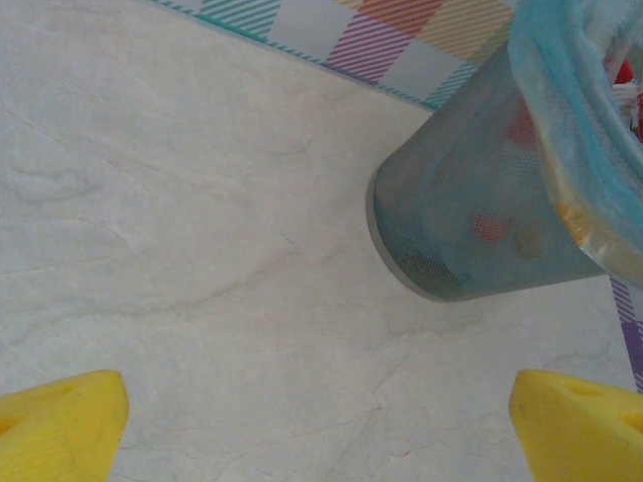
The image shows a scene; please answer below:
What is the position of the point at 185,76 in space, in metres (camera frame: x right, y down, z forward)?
(-0.152, -0.185, 0.442)

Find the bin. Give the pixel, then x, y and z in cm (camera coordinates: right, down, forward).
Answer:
[474, 201], at (13.3, -3.5, 34.9)

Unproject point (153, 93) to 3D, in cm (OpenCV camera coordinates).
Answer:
(-17.9, -15.7, 41.7)

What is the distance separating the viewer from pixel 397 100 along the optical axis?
23.15 inches

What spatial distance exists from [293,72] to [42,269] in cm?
36.6

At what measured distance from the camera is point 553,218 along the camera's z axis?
30.0 centimetres

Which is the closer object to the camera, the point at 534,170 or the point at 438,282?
the point at 534,170

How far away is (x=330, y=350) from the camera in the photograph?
41.2 cm

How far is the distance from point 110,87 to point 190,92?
0.264 feet

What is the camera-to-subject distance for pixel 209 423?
34.0cm

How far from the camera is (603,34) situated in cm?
26.5

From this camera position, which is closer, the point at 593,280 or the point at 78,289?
the point at 78,289

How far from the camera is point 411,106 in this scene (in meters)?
0.60

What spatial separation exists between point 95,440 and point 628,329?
2.867 ft

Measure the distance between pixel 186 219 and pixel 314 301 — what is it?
155 millimetres

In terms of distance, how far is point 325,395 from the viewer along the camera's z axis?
0.39 m

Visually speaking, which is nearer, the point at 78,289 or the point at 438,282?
the point at 78,289

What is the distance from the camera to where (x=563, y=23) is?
0.25m
